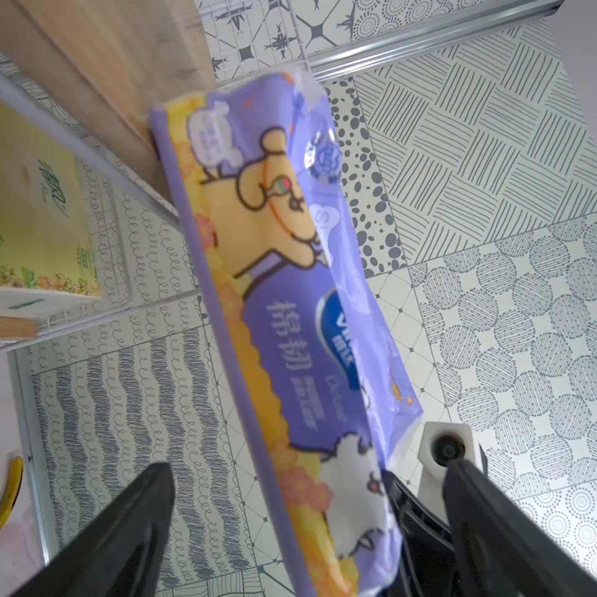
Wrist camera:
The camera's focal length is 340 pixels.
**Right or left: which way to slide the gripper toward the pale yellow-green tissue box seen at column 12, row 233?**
left

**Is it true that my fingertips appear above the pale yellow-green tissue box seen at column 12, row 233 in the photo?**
no

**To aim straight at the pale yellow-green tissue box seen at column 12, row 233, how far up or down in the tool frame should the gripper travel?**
3.6 cm up

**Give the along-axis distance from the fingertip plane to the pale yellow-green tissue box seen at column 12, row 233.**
10.1 cm

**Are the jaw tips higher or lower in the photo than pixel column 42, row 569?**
higher

